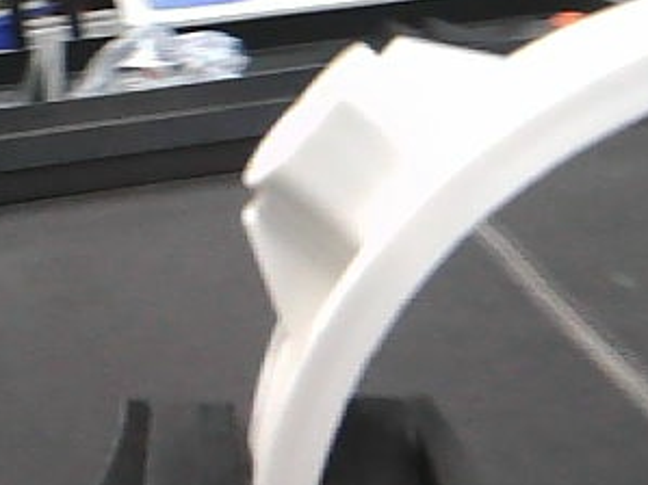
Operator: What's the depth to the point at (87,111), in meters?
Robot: 1.480 m from the camera.
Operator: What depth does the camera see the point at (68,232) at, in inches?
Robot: Looks like 43.4 in.
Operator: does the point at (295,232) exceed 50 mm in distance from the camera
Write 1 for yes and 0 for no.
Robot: 1
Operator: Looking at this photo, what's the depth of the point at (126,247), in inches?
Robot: I'd say 41.4 in.
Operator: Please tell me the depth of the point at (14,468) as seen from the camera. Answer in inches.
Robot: Depth: 28.6 in.
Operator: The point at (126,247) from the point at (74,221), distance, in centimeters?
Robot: Somewhere around 10.6 cm.
